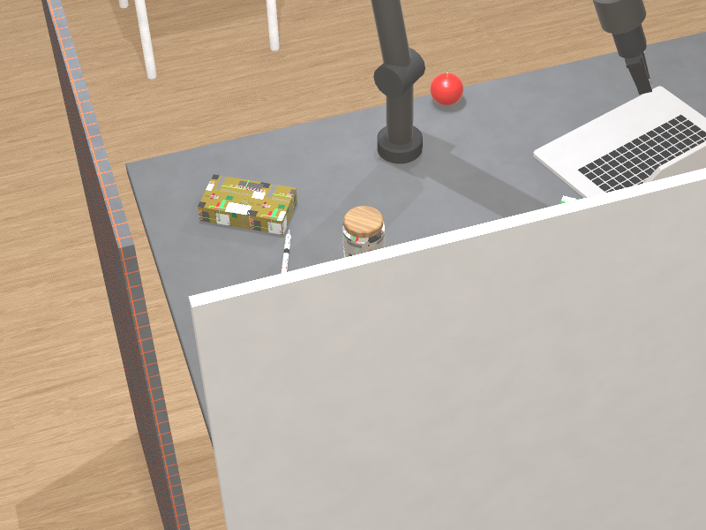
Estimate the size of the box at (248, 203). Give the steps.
Real size ≈ 16.8 cm
Opposite edges: (202, 196), (292, 211)
Size in the image = √((292 − 202)² + (211 − 196)²) = 91 px
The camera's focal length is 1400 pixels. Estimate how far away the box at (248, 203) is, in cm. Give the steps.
Depth = focal length × real size / size in the image = 1400 × 16.8 / 91 = 258.5 cm
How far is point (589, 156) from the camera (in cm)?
261.8
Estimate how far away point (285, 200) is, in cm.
252.2
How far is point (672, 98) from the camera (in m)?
2.729
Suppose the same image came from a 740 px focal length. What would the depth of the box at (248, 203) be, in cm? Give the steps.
Depth = focal length × real size / size in the image = 740 × 16.8 / 91 = 136.6 cm
